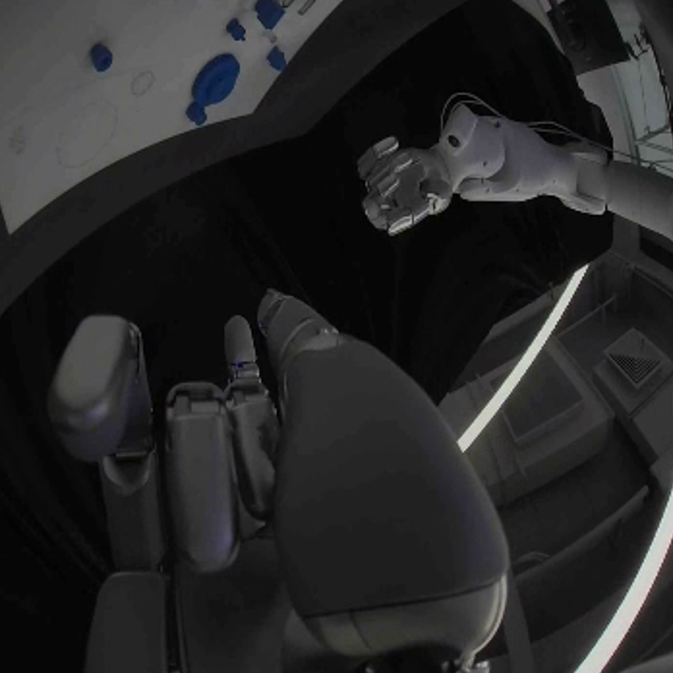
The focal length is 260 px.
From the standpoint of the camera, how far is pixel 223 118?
12.80 inches

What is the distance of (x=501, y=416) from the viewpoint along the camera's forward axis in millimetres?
2026

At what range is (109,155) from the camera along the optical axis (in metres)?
0.18

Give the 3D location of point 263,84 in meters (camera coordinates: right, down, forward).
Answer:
(-0.098, -0.311, 0.325)

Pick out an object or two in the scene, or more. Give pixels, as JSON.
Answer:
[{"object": "board", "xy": [64, 117]}]

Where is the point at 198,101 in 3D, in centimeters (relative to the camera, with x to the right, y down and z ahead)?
(-14.6, -21.8, 22.8)

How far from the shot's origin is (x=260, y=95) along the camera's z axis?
1.128 feet

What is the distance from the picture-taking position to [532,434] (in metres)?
1.83

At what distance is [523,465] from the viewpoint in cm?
174.8

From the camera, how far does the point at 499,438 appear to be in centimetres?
194.2

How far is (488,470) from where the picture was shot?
1.85m
